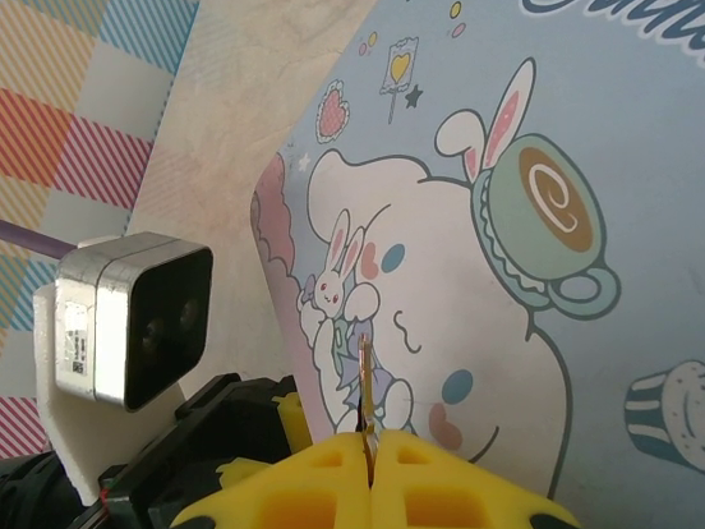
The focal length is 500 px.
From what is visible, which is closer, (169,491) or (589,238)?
(589,238)

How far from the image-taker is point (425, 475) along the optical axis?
0.073 m

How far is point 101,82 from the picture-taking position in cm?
57.8

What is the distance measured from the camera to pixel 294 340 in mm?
145

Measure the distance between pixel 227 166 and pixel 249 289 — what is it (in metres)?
0.118

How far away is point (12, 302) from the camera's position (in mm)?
585

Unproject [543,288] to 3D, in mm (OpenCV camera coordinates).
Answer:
(33, 4, 85)

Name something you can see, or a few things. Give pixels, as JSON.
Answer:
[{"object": "key", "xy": [365, 377]}]

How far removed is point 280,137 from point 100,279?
8.80 inches

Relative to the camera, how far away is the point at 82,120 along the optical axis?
22.71 inches

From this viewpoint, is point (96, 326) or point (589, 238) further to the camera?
point (96, 326)

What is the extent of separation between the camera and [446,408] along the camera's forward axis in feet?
0.313

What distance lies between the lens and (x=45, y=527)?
6.32 inches

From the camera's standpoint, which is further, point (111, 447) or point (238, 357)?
point (238, 357)

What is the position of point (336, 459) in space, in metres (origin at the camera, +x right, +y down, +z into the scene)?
(-0.003, 0.032, 0.081)

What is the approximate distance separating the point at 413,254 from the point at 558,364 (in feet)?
0.133

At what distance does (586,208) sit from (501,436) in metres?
0.041

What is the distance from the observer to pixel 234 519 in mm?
64
